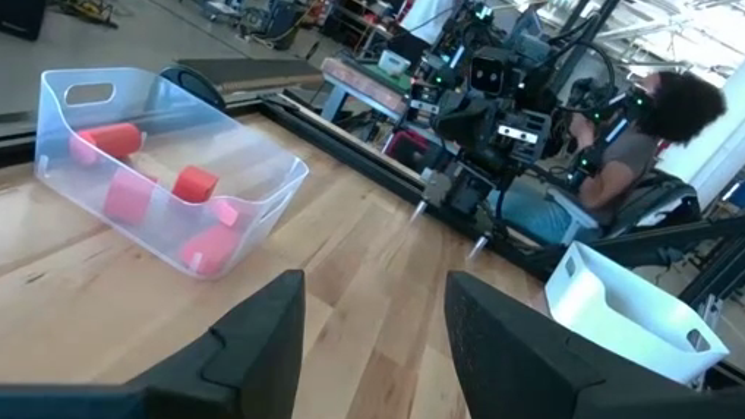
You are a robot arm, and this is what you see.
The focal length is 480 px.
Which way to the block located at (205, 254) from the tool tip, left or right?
Left.
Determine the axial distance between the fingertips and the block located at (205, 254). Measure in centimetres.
Around 22.2 centimetres.
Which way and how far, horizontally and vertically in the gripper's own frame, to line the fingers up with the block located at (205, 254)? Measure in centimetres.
11.0 centimetres to the left, then 9.3 centimetres down.
